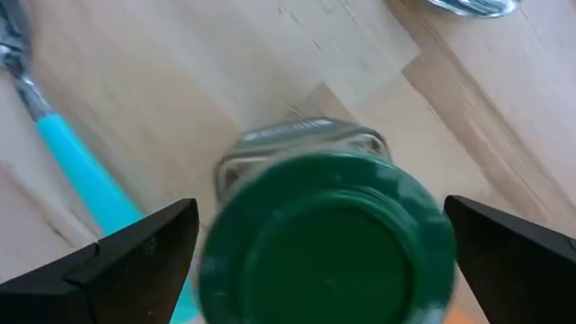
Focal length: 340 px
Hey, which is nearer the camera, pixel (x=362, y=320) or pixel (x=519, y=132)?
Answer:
Looks like pixel (x=362, y=320).
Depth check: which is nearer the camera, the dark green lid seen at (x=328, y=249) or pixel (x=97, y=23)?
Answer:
The dark green lid seen at (x=328, y=249) is closer to the camera.
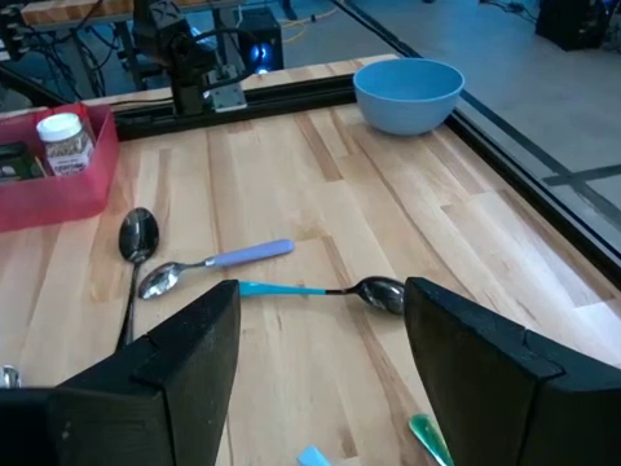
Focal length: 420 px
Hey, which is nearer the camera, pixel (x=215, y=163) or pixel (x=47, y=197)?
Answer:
Looks like pixel (x=47, y=197).
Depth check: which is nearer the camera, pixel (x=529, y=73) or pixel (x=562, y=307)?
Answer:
Pixel (x=562, y=307) is closer to the camera.
